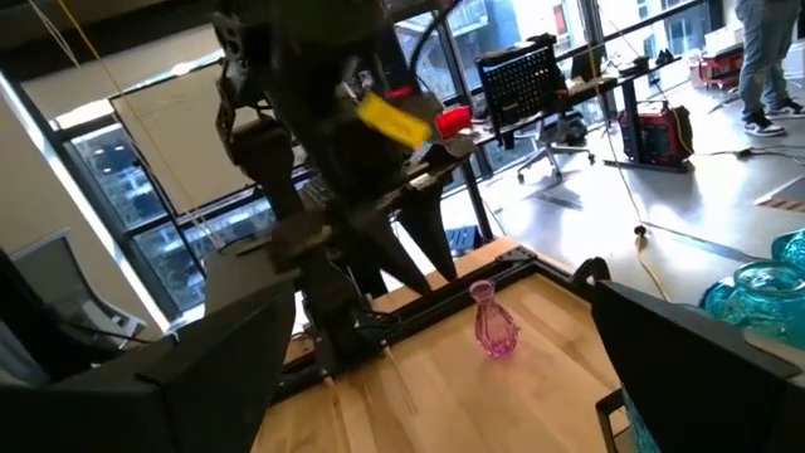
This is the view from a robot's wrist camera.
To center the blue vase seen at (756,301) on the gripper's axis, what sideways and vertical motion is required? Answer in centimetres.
Right by 17.7 centimeters, then down by 6.0 centimeters
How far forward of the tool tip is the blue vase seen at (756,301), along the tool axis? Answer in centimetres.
9.5 centimeters
